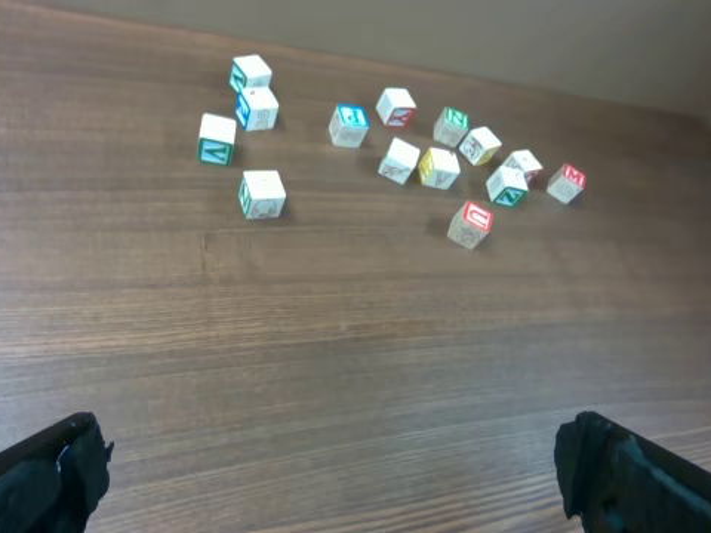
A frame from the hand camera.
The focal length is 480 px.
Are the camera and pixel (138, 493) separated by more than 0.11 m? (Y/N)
Y.
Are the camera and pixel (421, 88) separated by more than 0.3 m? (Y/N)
Y.
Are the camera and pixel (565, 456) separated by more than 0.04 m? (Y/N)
Y.
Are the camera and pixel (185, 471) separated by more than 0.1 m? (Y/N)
Y.
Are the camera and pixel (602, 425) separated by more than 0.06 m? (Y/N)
Y.
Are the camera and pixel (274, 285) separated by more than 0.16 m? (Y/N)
Y.
